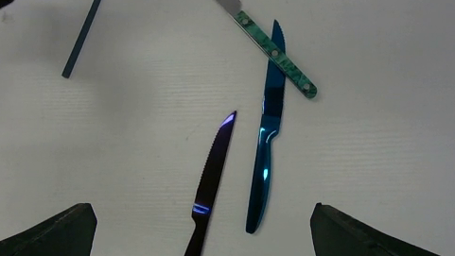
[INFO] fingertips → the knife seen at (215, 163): 231 mm.
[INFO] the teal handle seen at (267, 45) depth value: 367 mm.
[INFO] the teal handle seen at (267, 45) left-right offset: Right 64 mm.
